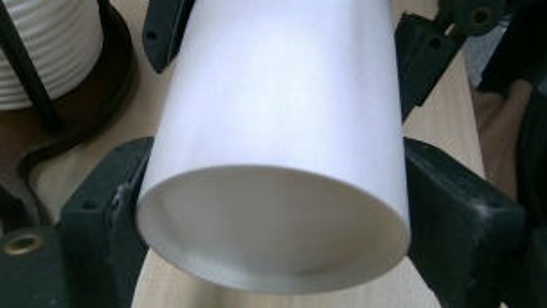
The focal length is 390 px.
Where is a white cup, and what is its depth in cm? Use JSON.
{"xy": [274, 103], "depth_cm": 6.3}
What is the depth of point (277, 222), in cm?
6.8
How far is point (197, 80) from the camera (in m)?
0.074
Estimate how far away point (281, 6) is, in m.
0.077
